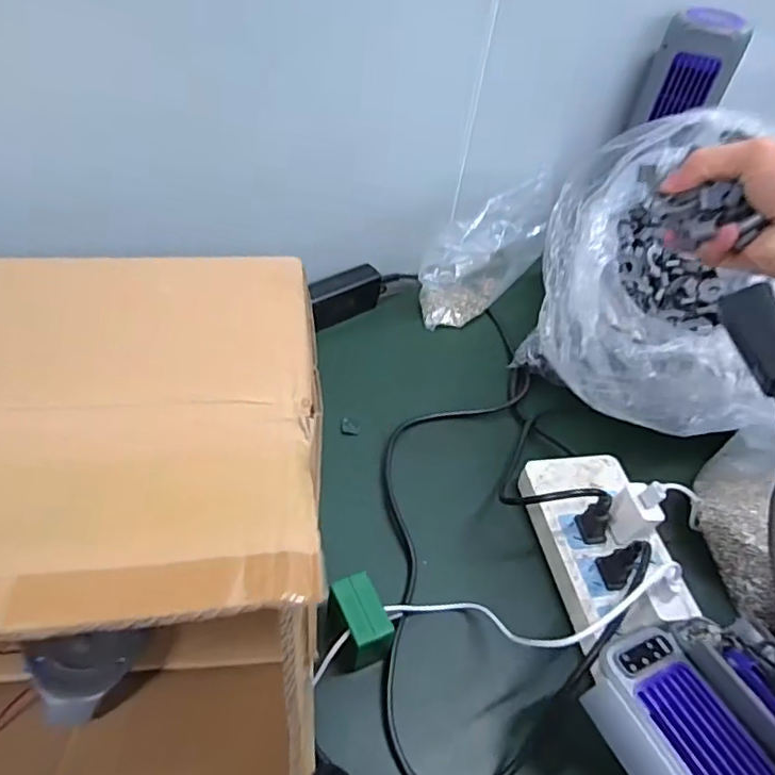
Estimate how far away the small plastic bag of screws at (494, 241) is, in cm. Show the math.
Endpoints: (552, 180), (420, 312)
Actual size ≈ 23.4 cm
Apparent size = √((552 − 420)² + (312 − 180)²) = 187 px
Focal length ≈ 600 px
Distance from the camera = focal length × actual size ÷ apparent size = 600 × 23.4 ÷ 187 = 75.1 cm
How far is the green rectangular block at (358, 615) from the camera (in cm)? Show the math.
Endpoints: (356, 572), (368, 665)
Actual size ≈ 7.2 cm
Apparent size = √((368 − 356)² + (665 − 572)²) = 94 px
Distance from the camera = focal length × actual size ÷ apparent size = 600 × 7.2 ÷ 94 = 46.0 cm
